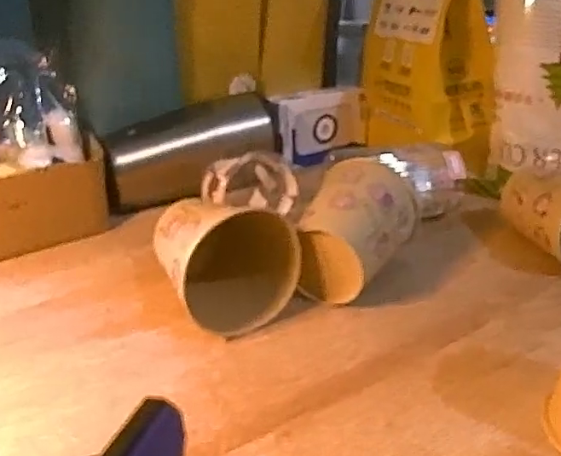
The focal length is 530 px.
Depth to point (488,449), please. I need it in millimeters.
198 mm
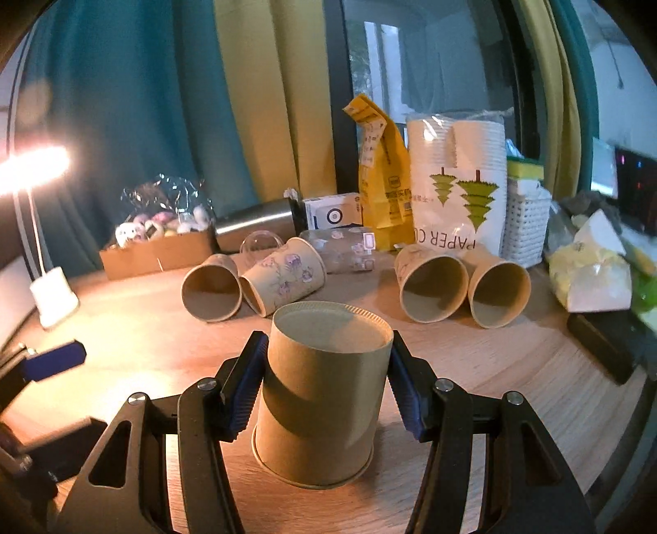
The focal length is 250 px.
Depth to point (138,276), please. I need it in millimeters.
401 mm
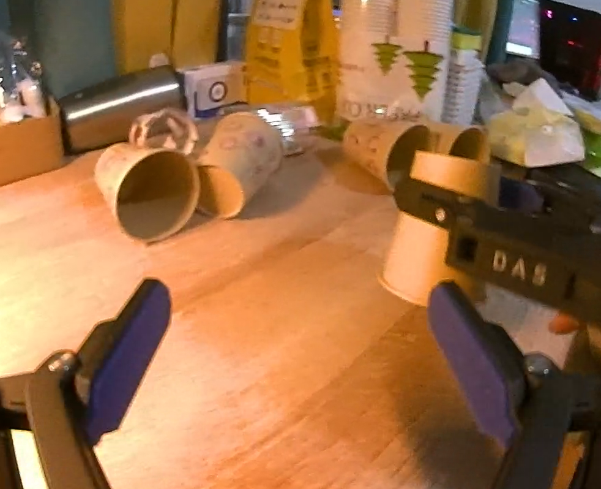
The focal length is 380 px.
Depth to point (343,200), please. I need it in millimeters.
352 mm
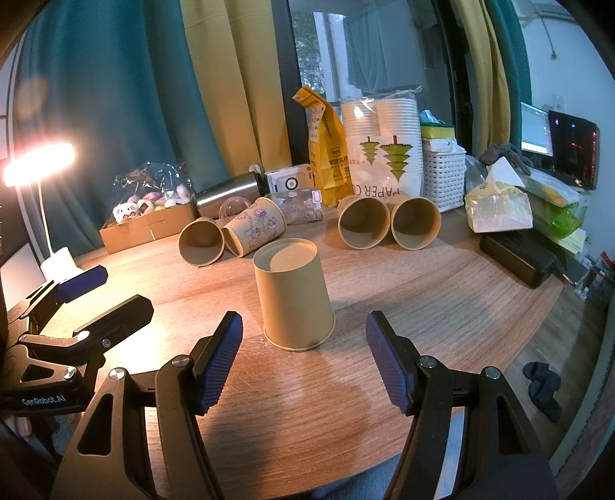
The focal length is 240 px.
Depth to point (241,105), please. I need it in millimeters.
446 mm
